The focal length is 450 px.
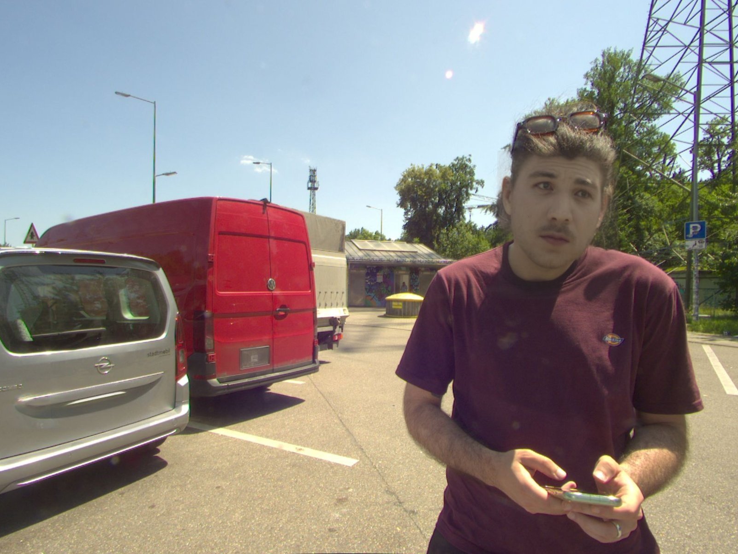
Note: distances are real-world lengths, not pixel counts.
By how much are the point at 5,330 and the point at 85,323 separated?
49 centimetres

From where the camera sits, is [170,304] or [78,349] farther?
[170,304]

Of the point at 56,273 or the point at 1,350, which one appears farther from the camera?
the point at 56,273

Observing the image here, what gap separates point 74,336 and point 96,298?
289 mm

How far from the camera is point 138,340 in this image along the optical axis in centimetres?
340

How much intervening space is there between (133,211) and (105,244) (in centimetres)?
76

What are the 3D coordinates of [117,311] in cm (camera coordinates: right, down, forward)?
(-252, 31, 412)

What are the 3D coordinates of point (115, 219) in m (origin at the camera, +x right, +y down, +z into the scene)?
(-3.63, -0.75, 5.89)

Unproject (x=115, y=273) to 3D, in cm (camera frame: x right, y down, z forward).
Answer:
(-207, -2, 336)

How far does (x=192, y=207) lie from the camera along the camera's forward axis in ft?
16.5

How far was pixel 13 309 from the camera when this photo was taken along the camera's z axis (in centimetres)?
283

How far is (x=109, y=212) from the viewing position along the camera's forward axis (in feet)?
19.8

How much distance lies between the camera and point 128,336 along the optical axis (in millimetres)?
3353

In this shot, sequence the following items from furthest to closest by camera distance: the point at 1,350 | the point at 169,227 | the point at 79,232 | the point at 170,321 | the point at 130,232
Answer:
the point at 79,232 > the point at 130,232 > the point at 169,227 > the point at 170,321 > the point at 1,350

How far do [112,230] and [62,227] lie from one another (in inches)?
65.5

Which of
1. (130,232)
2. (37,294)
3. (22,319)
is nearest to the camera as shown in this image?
(22,319)

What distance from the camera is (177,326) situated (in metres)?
3.86

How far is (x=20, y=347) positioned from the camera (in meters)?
2.66

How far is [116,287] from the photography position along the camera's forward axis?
4054 millimetres

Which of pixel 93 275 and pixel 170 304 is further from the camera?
pixel 170 304

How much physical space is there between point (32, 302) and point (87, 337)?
0.49m

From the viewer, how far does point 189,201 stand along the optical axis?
509cm

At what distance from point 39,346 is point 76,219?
4666 millimetres
